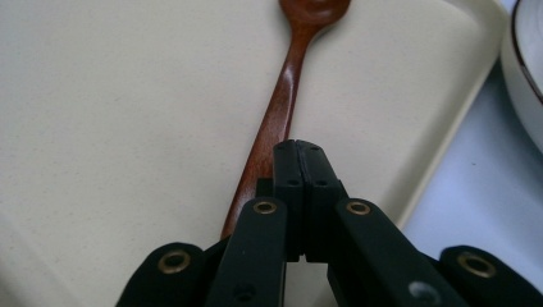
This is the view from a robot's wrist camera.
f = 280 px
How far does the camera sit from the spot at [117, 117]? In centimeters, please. ~12.5 cm
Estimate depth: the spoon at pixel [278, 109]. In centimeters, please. ~12.7 cm
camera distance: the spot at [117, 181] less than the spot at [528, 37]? yes
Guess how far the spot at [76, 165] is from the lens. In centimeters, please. ~11.4 cm
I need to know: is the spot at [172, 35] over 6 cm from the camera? yes
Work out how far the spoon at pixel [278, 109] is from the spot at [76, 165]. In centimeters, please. ~8.8 cm
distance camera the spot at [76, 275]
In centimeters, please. ~9.6 cm
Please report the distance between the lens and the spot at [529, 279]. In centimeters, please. ~10.6 cm
